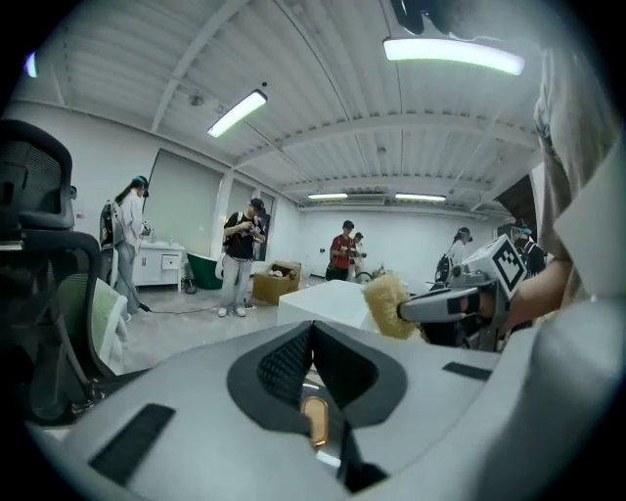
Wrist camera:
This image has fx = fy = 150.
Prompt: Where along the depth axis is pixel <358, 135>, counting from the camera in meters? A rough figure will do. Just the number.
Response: 1.9

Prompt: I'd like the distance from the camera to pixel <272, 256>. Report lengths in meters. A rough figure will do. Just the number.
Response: 4.7

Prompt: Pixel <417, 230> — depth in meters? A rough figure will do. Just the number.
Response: 3.8

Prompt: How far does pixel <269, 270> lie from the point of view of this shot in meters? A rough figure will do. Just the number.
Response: 2.8

